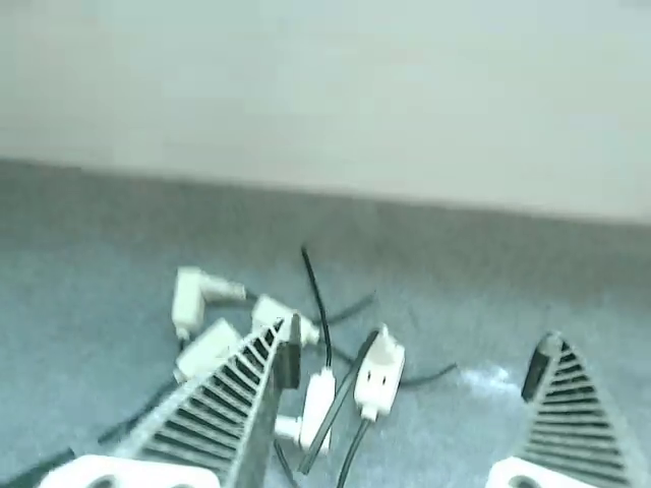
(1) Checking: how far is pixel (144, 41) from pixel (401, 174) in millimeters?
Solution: 271 millimeters.
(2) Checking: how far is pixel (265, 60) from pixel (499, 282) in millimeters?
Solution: 287 millimeters.
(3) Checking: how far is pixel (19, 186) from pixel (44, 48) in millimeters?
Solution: 143 millimeters.
